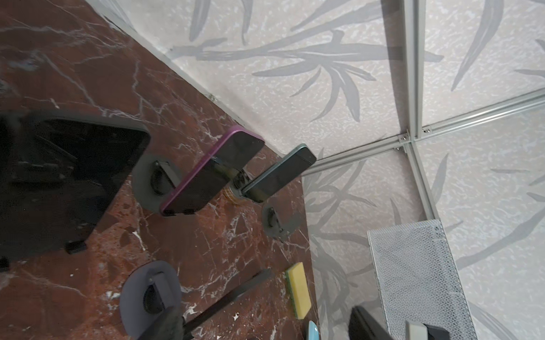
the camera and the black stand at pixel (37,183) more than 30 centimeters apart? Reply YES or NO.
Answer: NO
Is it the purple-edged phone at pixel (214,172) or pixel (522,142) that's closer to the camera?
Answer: purple-edged phone at pixel (214,172)
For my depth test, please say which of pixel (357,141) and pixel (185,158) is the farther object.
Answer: pixel (357,141)
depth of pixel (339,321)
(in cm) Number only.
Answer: 73
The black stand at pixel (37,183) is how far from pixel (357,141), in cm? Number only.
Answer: 81
